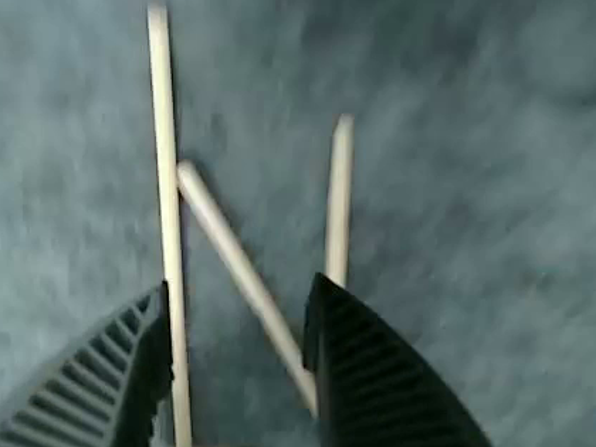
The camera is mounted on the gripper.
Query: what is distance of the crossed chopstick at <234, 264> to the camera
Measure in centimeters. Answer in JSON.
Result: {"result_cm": 21.0}
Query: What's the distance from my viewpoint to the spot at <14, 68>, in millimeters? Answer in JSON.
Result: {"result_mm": 191}
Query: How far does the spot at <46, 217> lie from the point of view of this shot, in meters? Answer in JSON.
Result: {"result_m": 0.202}
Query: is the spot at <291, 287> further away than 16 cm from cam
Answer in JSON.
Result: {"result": true}
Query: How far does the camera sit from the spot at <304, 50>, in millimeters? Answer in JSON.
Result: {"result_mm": 200}
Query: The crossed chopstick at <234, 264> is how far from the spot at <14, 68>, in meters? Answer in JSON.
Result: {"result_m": 0.092}
